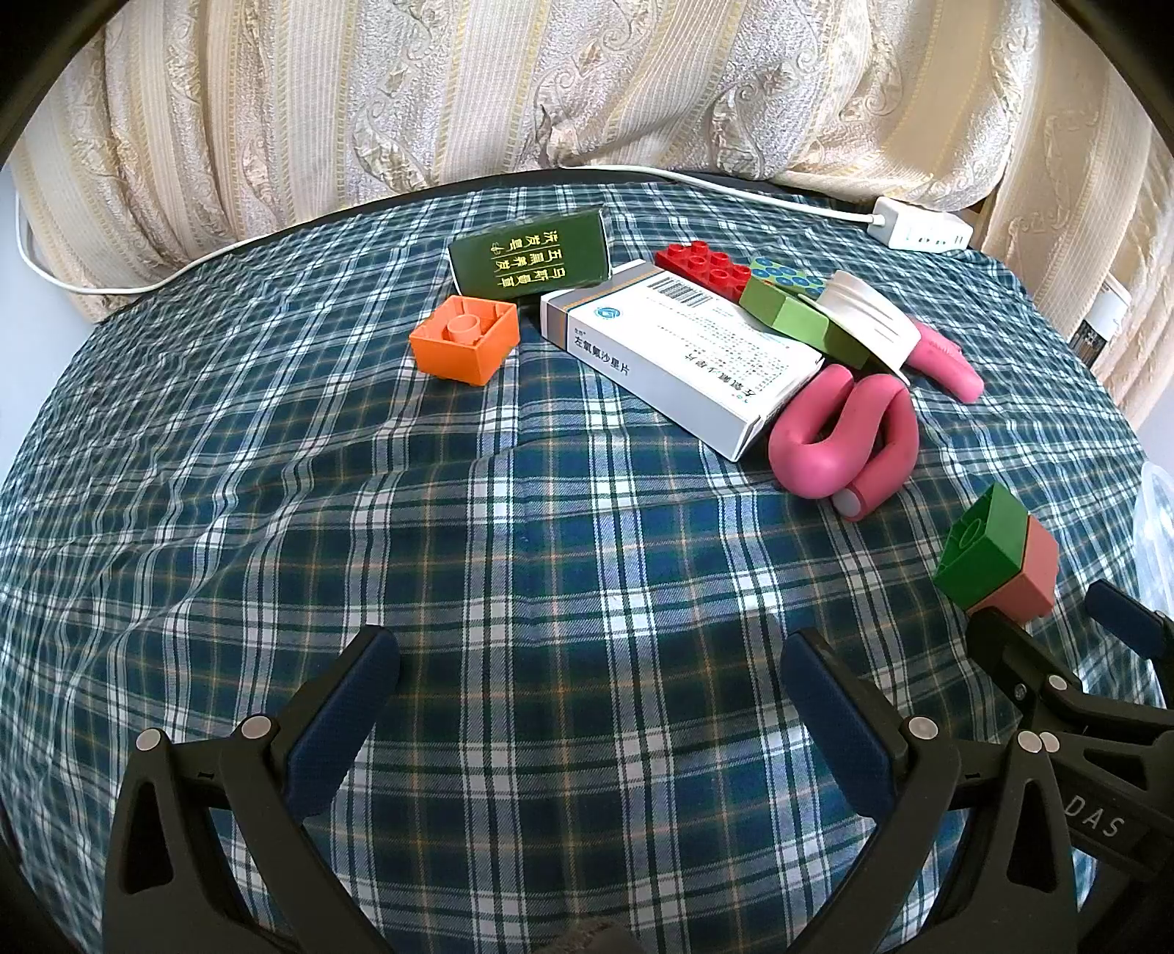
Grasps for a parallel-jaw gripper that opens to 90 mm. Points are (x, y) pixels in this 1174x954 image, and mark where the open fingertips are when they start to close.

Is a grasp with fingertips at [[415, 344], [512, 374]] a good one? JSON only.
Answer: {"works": true}

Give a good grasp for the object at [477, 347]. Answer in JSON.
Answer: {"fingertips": [[395, 352], [544, 353]]}

